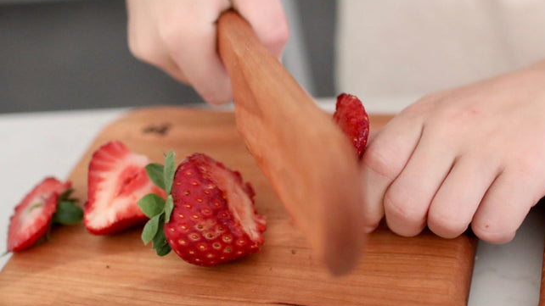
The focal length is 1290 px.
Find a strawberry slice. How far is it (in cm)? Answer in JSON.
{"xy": [203, 212], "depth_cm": 45.2}
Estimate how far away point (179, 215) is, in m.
0.45
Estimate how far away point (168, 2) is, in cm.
51.2
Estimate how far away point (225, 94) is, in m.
0.54
